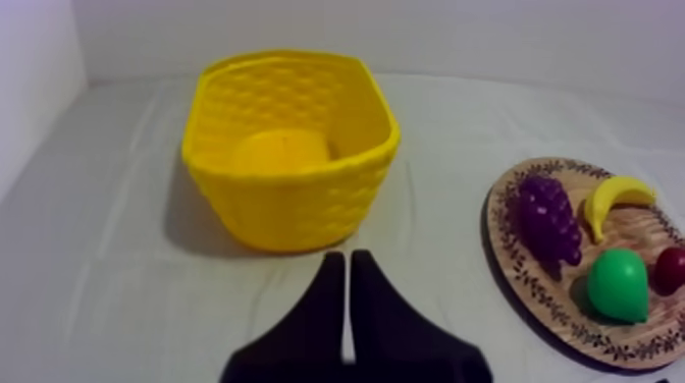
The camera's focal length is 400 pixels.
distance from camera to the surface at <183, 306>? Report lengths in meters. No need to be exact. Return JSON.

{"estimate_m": 0.32}

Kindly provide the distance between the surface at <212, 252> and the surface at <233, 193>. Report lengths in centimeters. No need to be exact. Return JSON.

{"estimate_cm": 10}

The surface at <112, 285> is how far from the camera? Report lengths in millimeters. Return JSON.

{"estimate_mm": 330}

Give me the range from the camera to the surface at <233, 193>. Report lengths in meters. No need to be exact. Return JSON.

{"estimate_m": 0.30}

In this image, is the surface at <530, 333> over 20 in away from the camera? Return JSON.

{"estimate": false}

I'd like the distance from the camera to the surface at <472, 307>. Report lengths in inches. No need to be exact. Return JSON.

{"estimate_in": 13}

